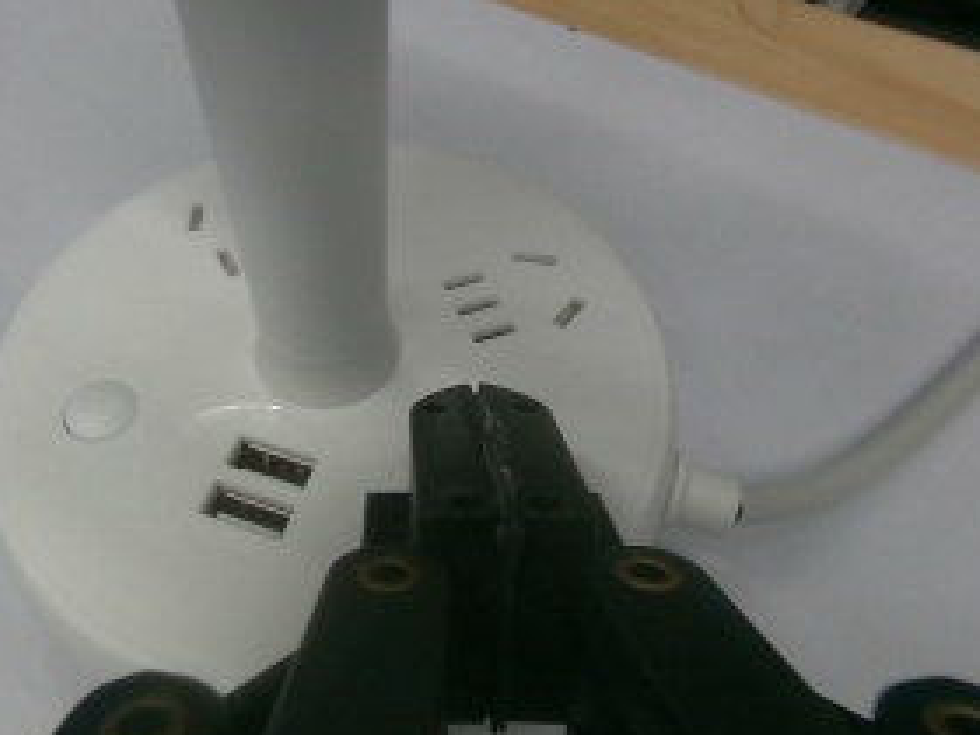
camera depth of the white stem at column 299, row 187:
9 cm.
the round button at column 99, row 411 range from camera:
12 cm.
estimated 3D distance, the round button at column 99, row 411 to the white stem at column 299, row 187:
6 cm.
